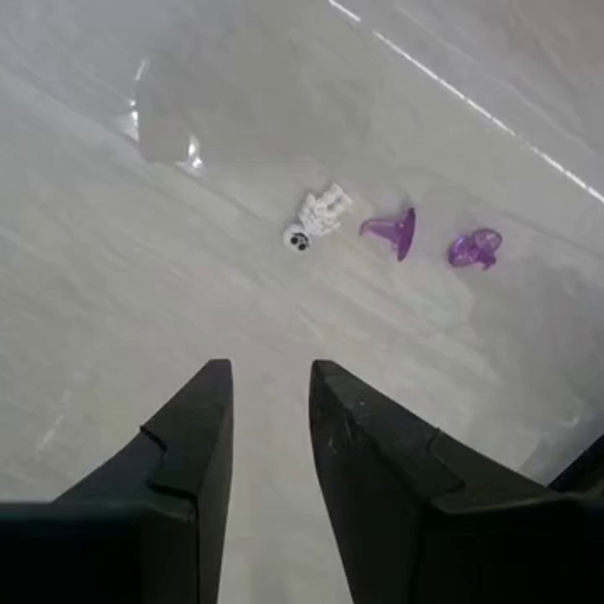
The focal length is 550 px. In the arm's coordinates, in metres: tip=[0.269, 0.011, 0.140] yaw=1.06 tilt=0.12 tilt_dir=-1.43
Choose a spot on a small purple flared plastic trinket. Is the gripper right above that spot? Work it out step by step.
Small purple flared plastic trinket: at (475, 245)
Spot straight below the gripper: (287, 206)
Error right in the picture: about 0.084 m
Error up in the picture: about -0.017 m
Picture right, in the arm's axes = (cos(yaw), sin(yaw)) = (cos(1.06), sin(1.06)) = (0.489, 0.872)
Picture up, in the arm's axes = (-sin(yaw), cos(yaw)) = (-0.872, 0.489)
Move = error right * picture right + error up * picture up = 0.084 * (0.489, 0.872) + (-0.017) * (-0.872, 0.489) = (0.056, 0.065) m
New position = tip + move = (0.269, 0.011) + (0.056, 0.065) = (0.325, 0.076) m
Distance to move = sqrt(0.056^2 + 0.065^2) = 0.086 m
Lined up (within 0.02 m)? 0.086 >= 0.02, so no
